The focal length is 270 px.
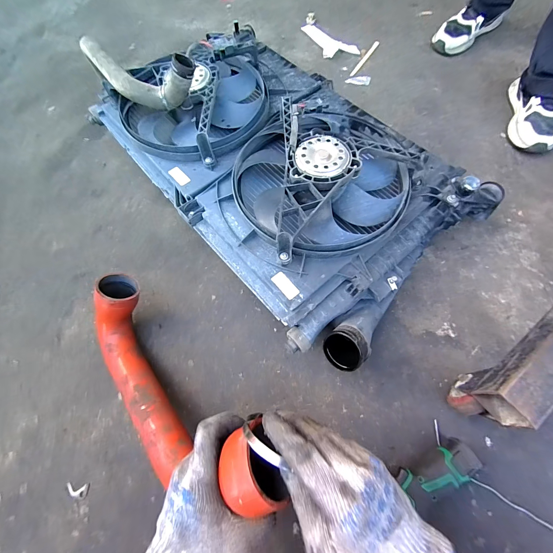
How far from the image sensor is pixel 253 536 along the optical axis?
10.54 inches

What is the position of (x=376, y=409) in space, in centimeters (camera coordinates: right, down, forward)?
(19.2, 25.5, 52.8)

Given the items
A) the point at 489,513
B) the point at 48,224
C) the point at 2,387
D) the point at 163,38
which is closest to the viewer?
the point at 489,513

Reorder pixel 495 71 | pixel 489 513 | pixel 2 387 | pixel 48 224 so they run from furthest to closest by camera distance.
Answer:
pixel 495 71
pixel 48 224
pixel 2 387
pixel 489 513

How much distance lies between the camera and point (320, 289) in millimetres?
497

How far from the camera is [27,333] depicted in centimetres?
62.5

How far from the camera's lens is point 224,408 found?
532mm

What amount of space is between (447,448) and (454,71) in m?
1.129

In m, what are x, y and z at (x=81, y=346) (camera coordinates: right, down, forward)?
(-0.429, 0.154, 0.606)

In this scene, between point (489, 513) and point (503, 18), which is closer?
point (489, 513)

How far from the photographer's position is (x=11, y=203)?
77.6cm

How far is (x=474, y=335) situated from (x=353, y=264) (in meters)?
0.320

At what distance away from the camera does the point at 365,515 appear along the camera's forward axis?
21.3cm

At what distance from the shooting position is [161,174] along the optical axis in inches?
24.86

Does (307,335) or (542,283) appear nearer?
(307,335)

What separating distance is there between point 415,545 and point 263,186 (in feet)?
1.959

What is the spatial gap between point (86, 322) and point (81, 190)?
1.294 ft

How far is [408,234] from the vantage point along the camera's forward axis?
1.814ft

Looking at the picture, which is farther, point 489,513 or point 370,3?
point 370,3

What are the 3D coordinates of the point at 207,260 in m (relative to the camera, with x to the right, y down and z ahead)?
(-0.168, -0.038, 0.665)

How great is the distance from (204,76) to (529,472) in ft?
3.332

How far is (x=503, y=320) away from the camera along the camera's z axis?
59.4cm

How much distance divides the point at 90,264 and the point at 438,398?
82.5 cm
